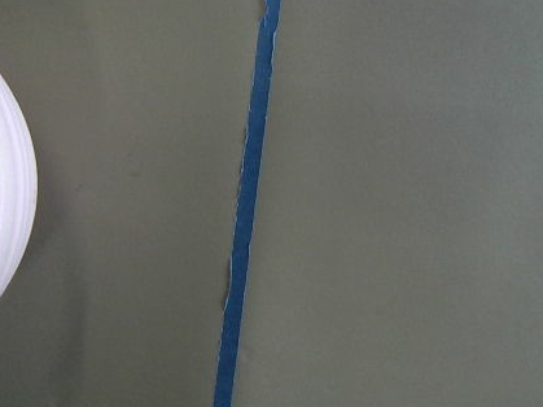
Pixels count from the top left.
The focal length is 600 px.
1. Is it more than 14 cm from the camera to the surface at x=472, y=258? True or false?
True.
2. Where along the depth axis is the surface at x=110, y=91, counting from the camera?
33.4 cm.
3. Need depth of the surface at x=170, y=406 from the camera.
34.4 cm.
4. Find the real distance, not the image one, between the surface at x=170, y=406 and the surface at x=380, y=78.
21.4 cm.
